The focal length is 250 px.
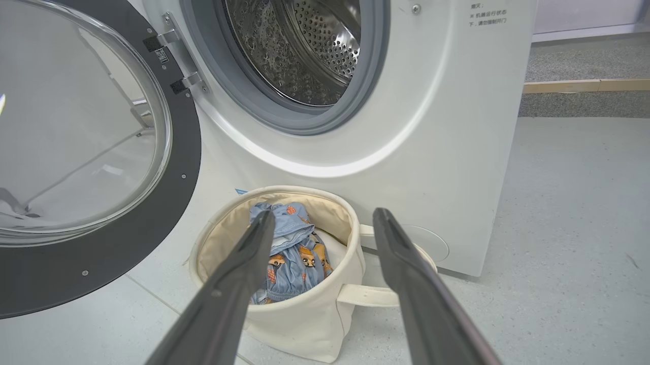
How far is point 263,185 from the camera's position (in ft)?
1.954

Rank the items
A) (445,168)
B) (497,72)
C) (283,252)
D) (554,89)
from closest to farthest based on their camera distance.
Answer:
1. (497,72)
2. (445,168)
3. (283,252)
4. (554,89)

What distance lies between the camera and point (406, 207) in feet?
1.333

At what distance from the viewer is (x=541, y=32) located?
2.983 ft

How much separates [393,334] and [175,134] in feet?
1.736

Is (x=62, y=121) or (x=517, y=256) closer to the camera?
(x=62, y=121)

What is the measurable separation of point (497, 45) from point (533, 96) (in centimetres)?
73.0

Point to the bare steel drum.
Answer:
(304, 45)

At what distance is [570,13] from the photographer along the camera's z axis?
841mm

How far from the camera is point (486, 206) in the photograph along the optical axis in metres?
0.332

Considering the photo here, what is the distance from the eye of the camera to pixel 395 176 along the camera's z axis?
14.73 inches

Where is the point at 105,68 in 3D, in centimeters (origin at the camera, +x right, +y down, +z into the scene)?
(-32.8, -17.1, 36.1)

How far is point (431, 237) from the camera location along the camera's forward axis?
0.425 meters

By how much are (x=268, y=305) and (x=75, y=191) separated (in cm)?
34.9

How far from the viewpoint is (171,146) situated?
0.446 meters

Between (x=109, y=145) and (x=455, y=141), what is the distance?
511 mm

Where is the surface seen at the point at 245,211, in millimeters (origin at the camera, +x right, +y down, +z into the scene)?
(-168, 64, 534)
